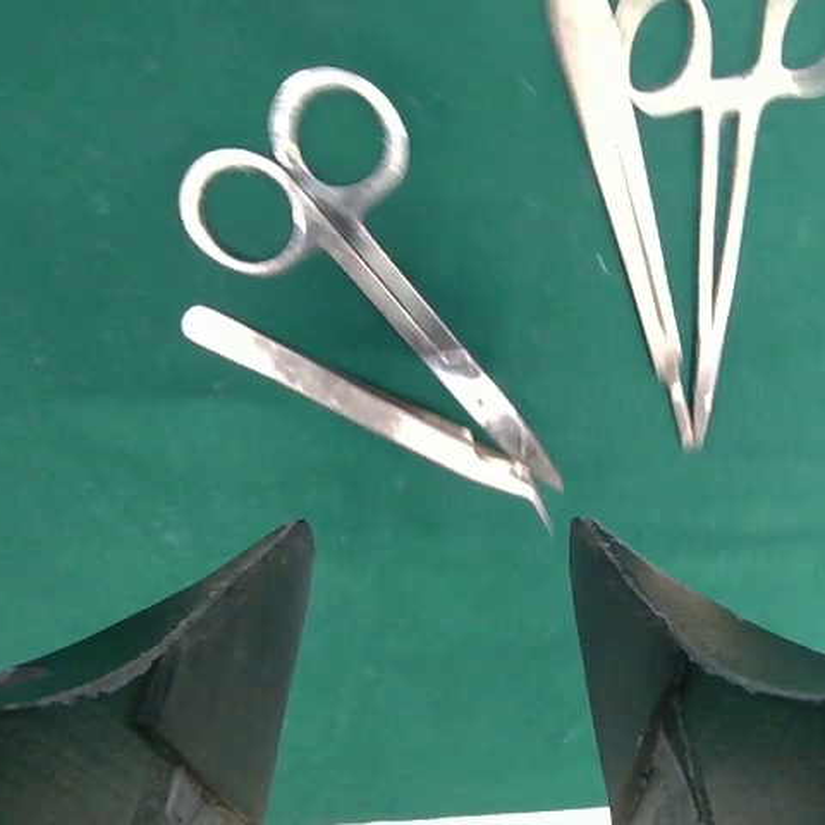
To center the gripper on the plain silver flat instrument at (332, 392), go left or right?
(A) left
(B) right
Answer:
A
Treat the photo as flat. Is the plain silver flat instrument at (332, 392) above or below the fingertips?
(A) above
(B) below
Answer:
A
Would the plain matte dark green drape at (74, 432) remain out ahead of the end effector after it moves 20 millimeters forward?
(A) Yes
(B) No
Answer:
A
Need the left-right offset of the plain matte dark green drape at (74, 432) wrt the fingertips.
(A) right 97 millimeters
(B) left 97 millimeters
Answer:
B
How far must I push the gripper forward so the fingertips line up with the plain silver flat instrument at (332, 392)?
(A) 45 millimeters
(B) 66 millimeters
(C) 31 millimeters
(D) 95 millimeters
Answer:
A
